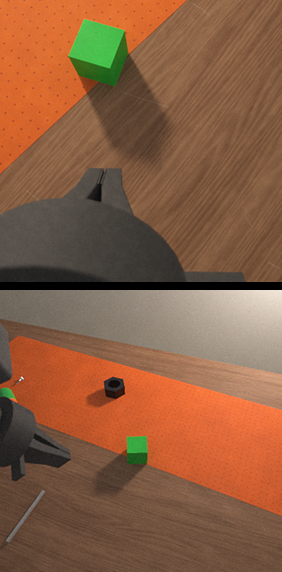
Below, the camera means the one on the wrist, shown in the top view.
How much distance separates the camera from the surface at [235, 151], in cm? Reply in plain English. Depth: 24.3 cm.
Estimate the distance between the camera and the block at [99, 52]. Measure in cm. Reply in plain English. That's 23.2 cm.
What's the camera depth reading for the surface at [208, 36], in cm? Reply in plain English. Close to 26.7 cm.
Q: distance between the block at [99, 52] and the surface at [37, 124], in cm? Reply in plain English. They're about 7.5 cm apart.
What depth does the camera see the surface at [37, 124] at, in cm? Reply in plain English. The depth is 25.5 cm.
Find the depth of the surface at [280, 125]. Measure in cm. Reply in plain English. I'd say 24.6 cm.
